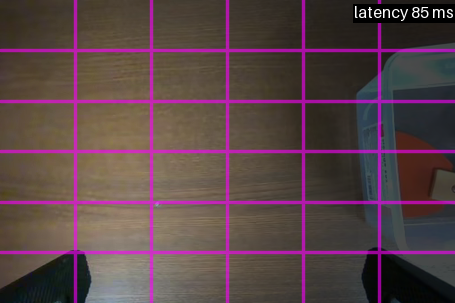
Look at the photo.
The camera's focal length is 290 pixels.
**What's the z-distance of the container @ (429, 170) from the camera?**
around 32.9 cm

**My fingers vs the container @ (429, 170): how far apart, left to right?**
22.9 cm to the right

